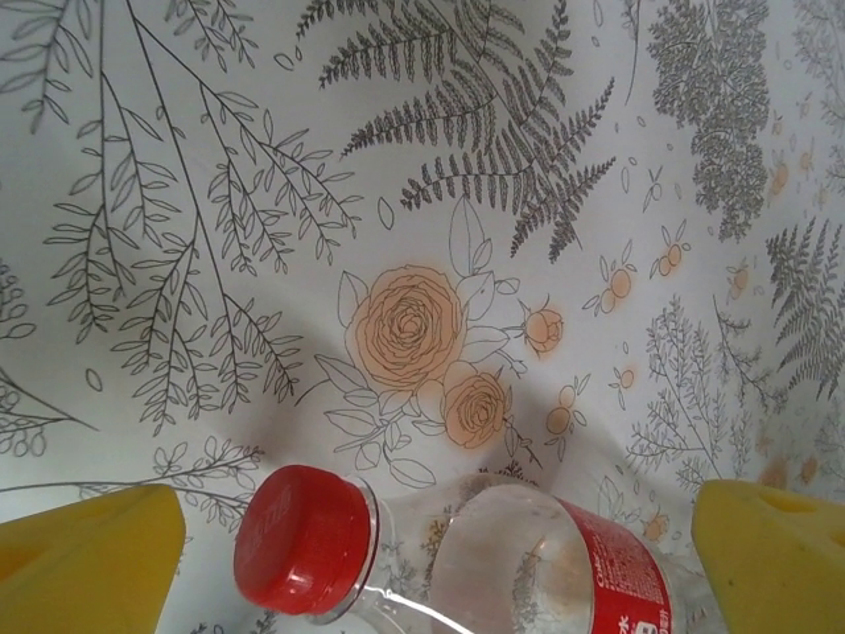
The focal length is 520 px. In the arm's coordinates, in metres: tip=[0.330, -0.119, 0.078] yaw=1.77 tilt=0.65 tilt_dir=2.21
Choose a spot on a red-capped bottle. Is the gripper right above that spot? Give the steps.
Red-capped bottle: at (555, 575)
Spot straight below the gripper: (307, 405)
Offset right in the picture ≈ 0.050 m
Offset up in the picture ≈ -0.046 m
Picture right, in the arm's axes = (cos(yaw), sin(yaw)) = (cos(1.77), sin(1.77)) = (-0.198, 0.980)
Picture up, in the arm's axes = (-sin(yaw), cos(yaw)) = (-0.980, -0.198)
Move = offset right × picture right + offset up × picture up = 0.050 × (-0.198, 0.980) + (-0.046) × (-0.980, -0.198) = (0.035, 0.058) m
New position = tip + move = (0.330, -0.119) + (0.035, 0.058) = (0.365, -0.061) m
Distance to move = √(0.035² + 0.058²) = 0.068 m
Lined up (within 0.02 m)? 0.068 ≥ 0.02, so no
